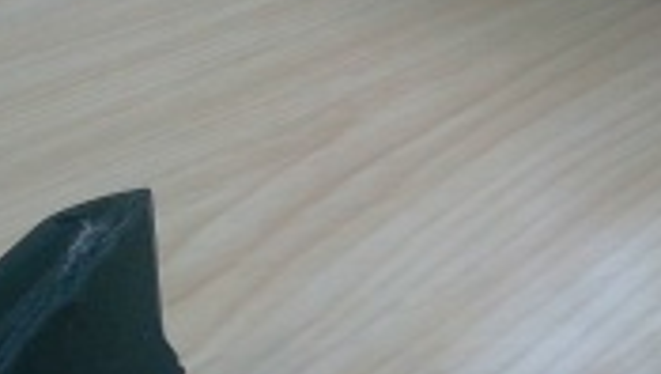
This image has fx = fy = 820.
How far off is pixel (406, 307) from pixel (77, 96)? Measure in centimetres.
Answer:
11.7
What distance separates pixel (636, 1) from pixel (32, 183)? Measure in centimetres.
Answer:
17.2
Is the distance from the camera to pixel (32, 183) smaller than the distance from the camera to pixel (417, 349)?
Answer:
No
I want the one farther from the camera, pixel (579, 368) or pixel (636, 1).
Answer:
pixel (636, 1)
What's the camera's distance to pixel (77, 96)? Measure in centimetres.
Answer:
23.0
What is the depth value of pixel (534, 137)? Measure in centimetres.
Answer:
19.7
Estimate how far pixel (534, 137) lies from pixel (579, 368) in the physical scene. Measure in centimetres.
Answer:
6.6
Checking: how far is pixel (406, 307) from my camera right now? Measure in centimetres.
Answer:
16.5
